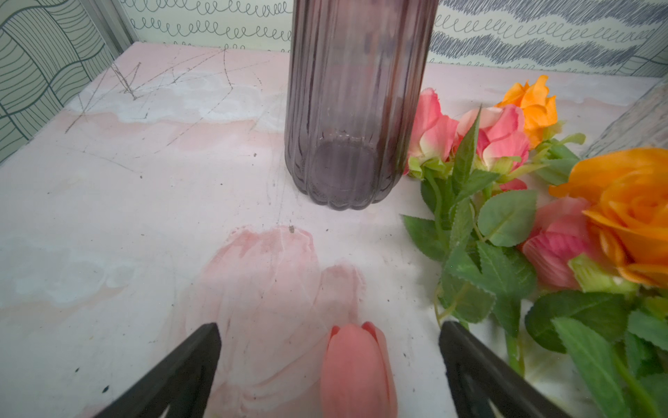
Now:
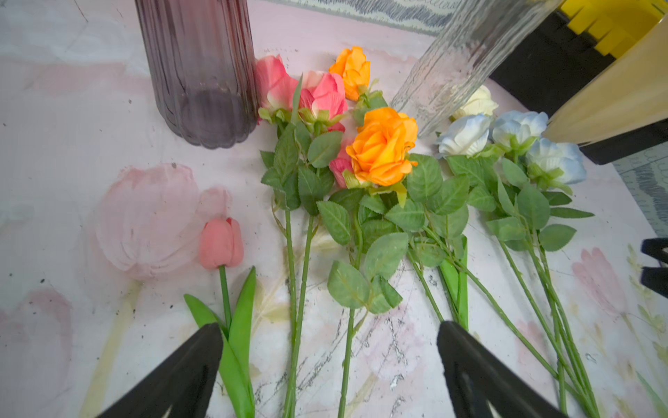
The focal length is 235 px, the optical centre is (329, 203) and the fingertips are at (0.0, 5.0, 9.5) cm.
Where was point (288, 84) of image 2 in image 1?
[446, 126]
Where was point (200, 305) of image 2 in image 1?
out of view
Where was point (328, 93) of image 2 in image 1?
[509, 134]
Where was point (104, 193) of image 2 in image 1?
[208, 260]
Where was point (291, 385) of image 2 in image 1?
out of view
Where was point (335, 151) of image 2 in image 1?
[530, 221]
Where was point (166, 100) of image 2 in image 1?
[296, 147]
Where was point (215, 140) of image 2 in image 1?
[345, 198]
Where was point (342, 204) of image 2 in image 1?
[593, 327]
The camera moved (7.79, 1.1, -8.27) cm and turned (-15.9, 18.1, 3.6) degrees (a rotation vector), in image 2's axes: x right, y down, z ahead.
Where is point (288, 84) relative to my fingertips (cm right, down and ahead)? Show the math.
Match in image 1: (446, 126)
Lens distortion: small
Without the rotation = (446, 126) rotated by (15.9, -18.1, -3.6) degrees = (366, 51)
Disparity in x = 366 - 288 = 78 px
Pixels from centre = 366 - 329 = 37 px
Depth = (focal length * move right - pixels from centre * move ahead) / disparity = (235 * 7.79 - 37 * (-8.27)) / 78 = (1830.65 - (-305.99)) / 78 = 2136.64 / 78 = 27.4 cm
Right of the camera: about -4.8 cm
Down from the camera: about -13.0 cm
From the fingertips = (right, down, depth) - fingertips = (-4.8, -13.0, 27.4) - (0.0, 5.0, 9.5) = (-4.8, -18.0, 17.9) cm
Between the fingers? no
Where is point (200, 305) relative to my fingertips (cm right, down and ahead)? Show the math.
Match in image 1: out of view, so can't triangulate
Depth by eye: about 19.9 cm
Right of the camera: about -10.9 cm
Down from the camera: about 8.1 cm
From the fingertips = (right, down, depth) - fingertips = (-10.9, 8.1, 19.9) - (0.0, 5.0, 9.5) = (-10.9, 3.1, 10.4) cm
Between the fingers? no
